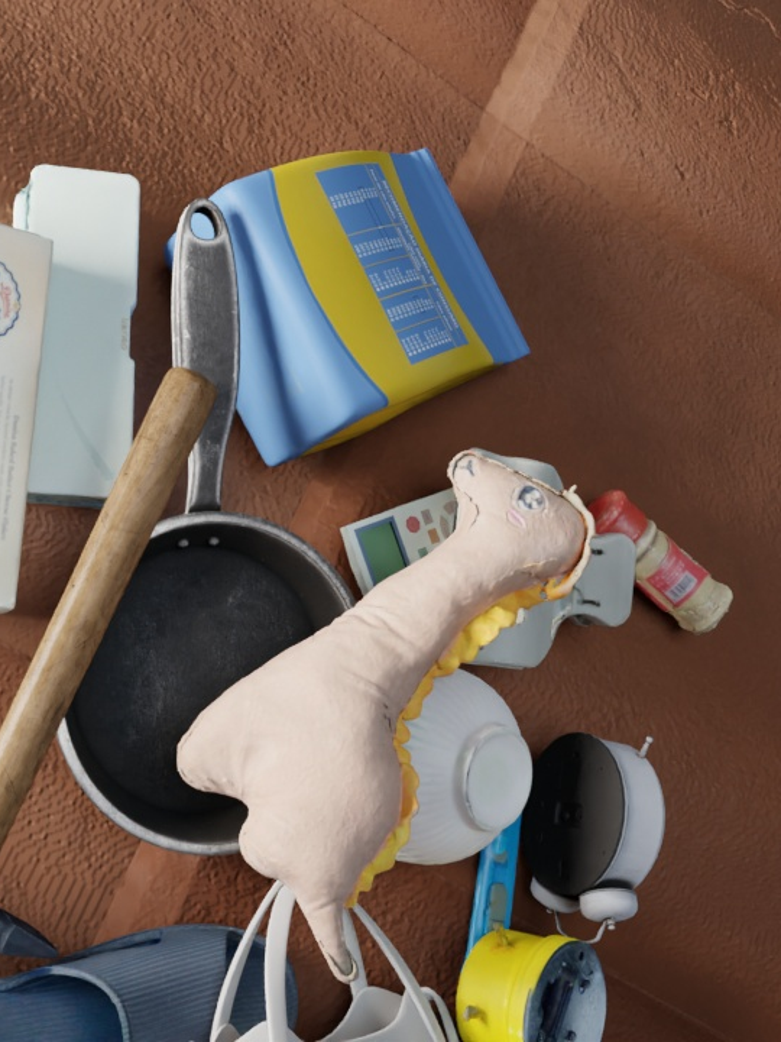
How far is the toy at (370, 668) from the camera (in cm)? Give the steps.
Opposite edges: (571, 489), (316, 943)
Physical span ≈ 27.7 cm
Span in pixels = √((571 − 316)² + (943 − 489)²) = 521 px
Focal length ≈ 1330 px
Distance = focal length × physical span ÷ span in pixels = 1330 × 27.7 ÷ 521 = 70.7 cm
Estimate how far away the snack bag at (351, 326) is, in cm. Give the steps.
Opposite edges: (236, 412), (499, 287)
Physical span ≈ 17.9 cm
Span in pixels = √((499 − 236)² + (412 − 287)²) = 291 px
Distance = focal length × physical span ÷ span in pixels = 1330 × 17.9 ÷ 291 = 81.8 cm
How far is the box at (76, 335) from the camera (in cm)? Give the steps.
Opposite edges: (76, 167), (76, 506)
Physical span ≈ 19.6 cm
Span in pixels = 506 − 167 = 339 px
Distance = focal length × physical span ÷ span in pixels = 1330 × 19.6 ÷ 339 = 76.9 cm
